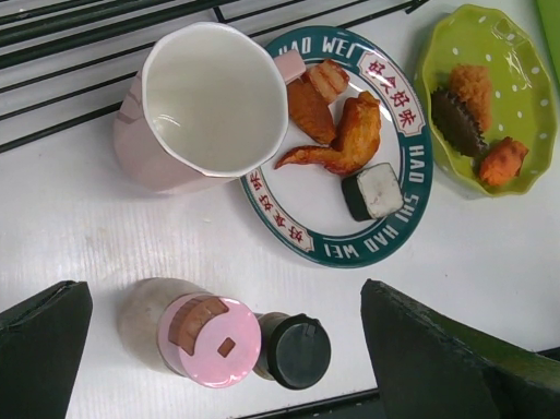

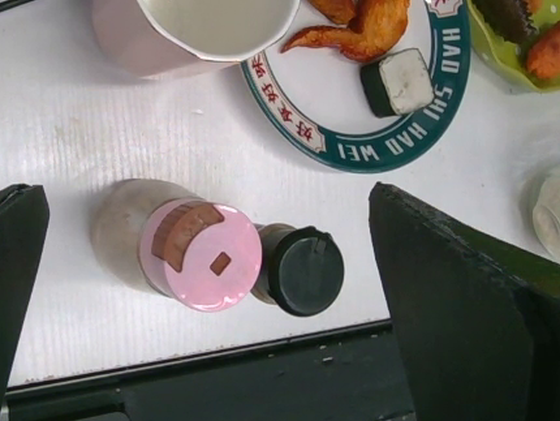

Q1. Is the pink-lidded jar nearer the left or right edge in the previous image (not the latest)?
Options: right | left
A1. left

